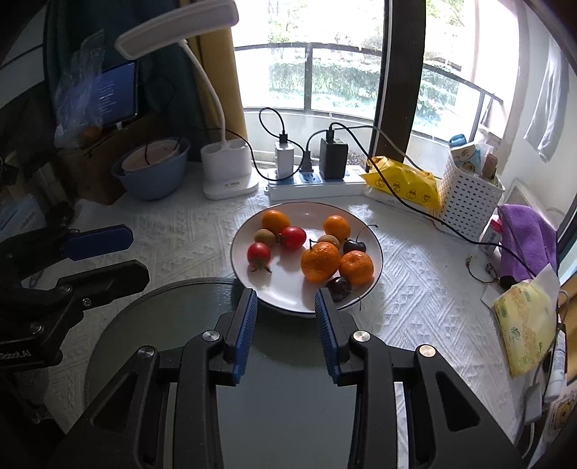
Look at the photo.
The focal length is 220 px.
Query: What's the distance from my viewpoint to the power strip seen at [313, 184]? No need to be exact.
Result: 36 centimetres.
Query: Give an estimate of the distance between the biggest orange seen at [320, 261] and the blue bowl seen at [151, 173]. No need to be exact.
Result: 30 centimetres
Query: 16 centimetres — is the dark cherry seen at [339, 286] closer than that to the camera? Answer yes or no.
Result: no
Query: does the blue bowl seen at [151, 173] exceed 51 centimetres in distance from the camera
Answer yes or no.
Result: no
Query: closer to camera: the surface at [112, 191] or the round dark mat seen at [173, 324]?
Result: It looks like the round dark mat seen at [173, 324] is nearer.
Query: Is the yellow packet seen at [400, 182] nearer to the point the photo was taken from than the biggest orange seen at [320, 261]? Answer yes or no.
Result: no
